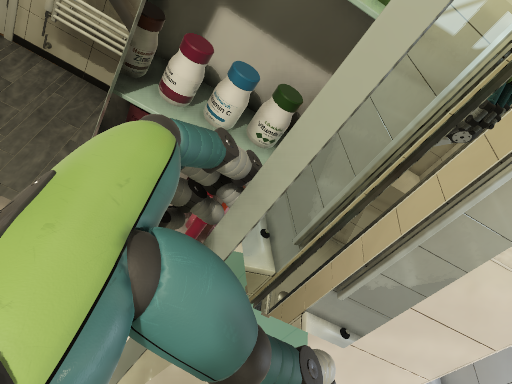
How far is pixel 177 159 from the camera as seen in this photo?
0.418ft

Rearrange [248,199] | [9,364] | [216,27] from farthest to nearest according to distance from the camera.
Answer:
1. [216,27]
2. [248,199]
3. [9,364]

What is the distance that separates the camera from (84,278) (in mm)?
80

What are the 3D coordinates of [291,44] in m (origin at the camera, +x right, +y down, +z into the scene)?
(0.046, -0.191, 0.525)

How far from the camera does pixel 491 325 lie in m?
0.863

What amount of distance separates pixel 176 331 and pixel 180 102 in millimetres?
431

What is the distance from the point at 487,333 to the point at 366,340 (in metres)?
0.258

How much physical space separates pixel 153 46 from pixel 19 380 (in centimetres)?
46.3

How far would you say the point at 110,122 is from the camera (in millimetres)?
640

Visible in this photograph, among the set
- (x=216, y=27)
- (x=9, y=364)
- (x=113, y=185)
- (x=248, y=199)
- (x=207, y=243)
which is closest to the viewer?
(x=9, y=364)

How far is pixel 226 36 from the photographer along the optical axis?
1.735 ft

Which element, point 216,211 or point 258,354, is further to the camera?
point 216,211

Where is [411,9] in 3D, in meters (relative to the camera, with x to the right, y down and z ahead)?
(0.047, -0.055, 0.123)

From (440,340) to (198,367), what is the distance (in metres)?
0.967

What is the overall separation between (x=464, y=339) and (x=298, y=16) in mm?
797

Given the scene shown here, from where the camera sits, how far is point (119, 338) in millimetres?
84

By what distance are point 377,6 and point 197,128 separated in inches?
12.51

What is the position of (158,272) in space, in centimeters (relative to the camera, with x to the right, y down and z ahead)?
(-2.3, 1.9, 9.7)

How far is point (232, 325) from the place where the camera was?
107 mm

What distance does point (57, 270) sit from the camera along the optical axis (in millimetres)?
78

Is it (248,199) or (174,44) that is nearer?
(248,199)

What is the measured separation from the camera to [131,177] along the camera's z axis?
0.106m

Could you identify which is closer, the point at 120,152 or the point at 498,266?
the point at 120,152
